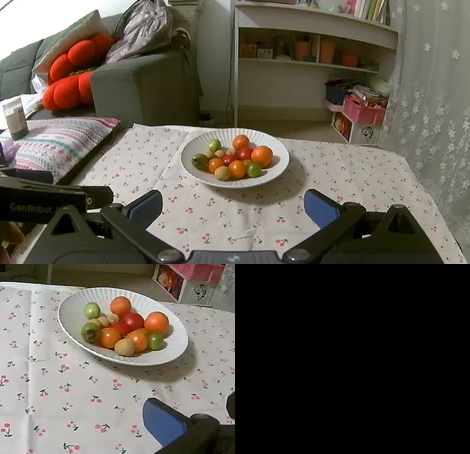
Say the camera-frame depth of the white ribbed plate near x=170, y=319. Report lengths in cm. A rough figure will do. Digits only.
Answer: 48
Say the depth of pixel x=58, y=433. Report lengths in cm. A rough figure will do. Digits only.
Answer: 30
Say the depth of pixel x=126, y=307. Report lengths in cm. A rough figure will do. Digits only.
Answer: 46
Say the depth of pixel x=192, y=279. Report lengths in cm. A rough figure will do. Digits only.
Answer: 131
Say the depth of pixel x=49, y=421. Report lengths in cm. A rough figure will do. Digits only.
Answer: 31
